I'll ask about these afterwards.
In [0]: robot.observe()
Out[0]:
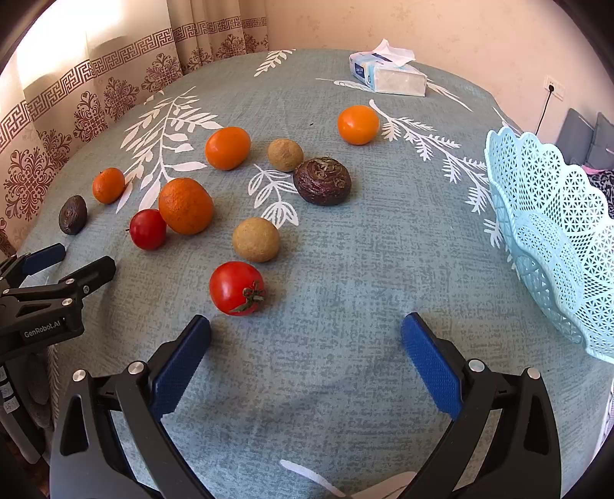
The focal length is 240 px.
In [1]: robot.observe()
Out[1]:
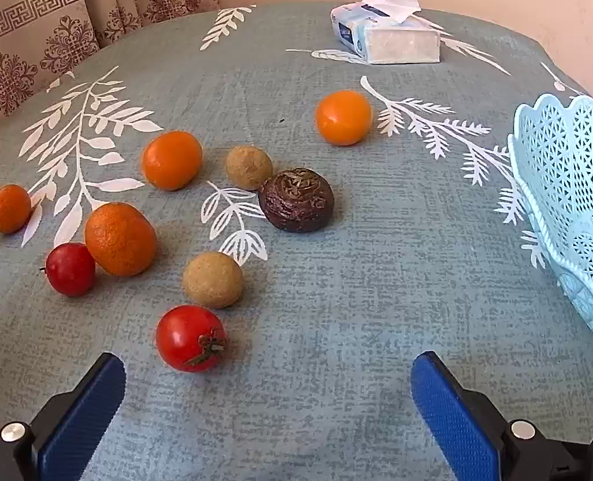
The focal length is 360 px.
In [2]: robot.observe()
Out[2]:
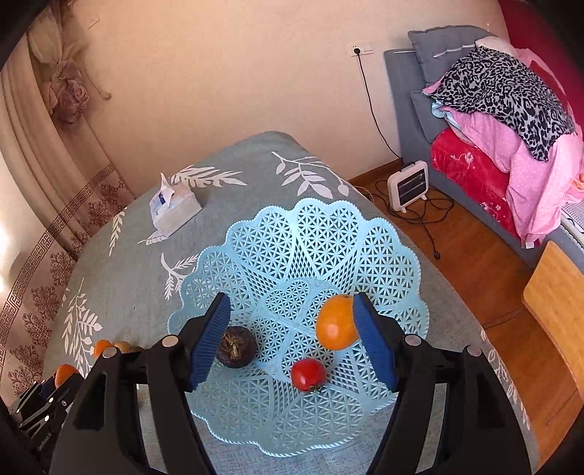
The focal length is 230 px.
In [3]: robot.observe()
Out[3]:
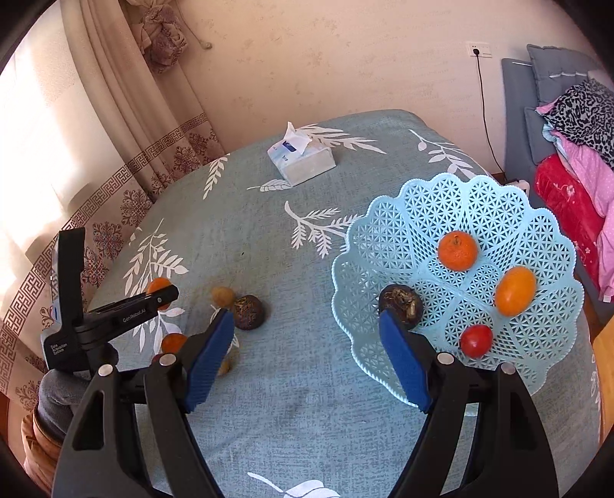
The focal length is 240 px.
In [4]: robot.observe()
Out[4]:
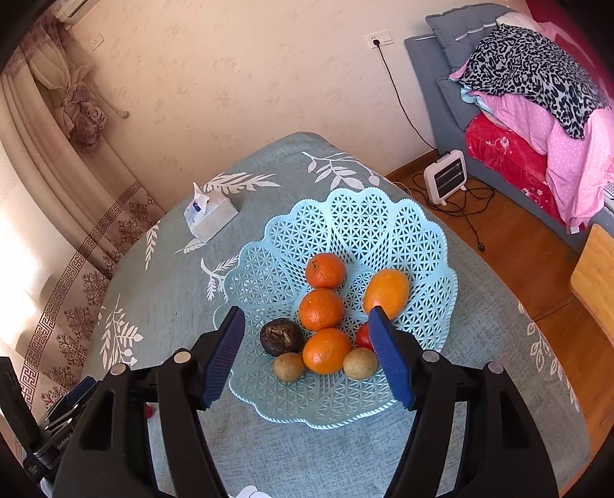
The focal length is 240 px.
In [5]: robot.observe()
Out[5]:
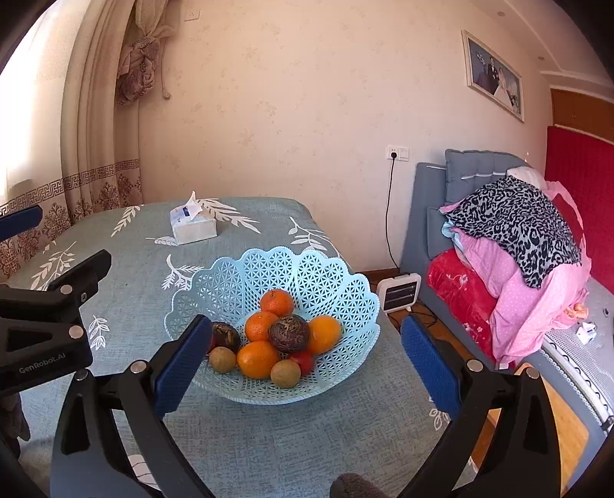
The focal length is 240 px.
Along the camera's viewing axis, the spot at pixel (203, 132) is 105.5 cm out.
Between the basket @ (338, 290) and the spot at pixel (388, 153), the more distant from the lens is the spot at pixel (388, 153).
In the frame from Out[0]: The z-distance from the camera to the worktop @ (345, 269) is 12.8 cm.
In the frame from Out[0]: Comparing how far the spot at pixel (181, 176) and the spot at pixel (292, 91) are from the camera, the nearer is the spot at pixel (181, 176).
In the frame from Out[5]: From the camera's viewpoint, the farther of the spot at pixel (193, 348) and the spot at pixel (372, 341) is the spot at pixel (372, 341).
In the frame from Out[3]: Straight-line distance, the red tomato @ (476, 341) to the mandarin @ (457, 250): 7.9 cm.
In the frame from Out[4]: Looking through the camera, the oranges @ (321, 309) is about 19.2 cm away.
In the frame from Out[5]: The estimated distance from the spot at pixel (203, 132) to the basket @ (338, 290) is 117.7 cm.
